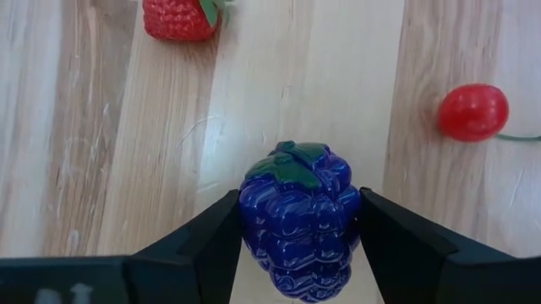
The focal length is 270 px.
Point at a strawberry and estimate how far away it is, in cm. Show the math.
Position in the image: (180, 18)
Opposite edges: (144, 21), (218, 21)
Size in the image = 218 − 144 = 74 px
True size ≈ 3.2 cm
Distance = focal length × true size ÷ size in the image = 270 × 3.2 ÷ 74 = 11.7 cm
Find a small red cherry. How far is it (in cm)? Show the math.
Position in the image: (472, 111)
Opposite edges: (487, 84), (488, 137)
Size in the image = √((488 − 487)² + (137 − 84)²) = 53 px
True size ≈ 2.2 cm
Distance = focal length × true size ÷ size in the image = 270 × 2.2 ÷ 53 = 11.2 cm
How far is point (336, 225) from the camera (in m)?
0.085
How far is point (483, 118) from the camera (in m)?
0.110
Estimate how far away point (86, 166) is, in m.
0.135
